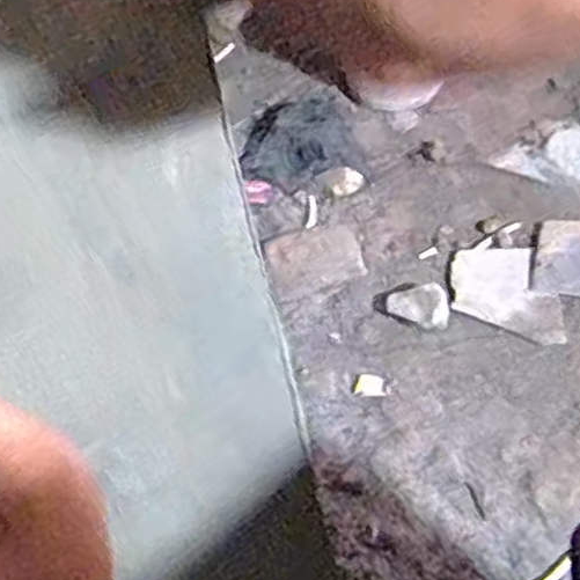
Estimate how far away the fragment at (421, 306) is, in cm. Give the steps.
Endpoints: (383, 306), (449, 306)
Actual size ≈ 8.9 cm
Size in pixels = 449 − 383 = 66 px
Focal length ≈ 840 px
Distance = focal length × actual size / size in pixels = 840 × 8.9 / 66 = 113.3 cm
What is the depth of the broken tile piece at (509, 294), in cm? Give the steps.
Endpoints: (451, 306), (562, 306)
Actual size ≈ 15.0 cm
Size in pixels = 562 − 451 = 111 px
Distance = focal length × actual size / size in pixels = 840 × 15.0 / 111 = 113.5 cm
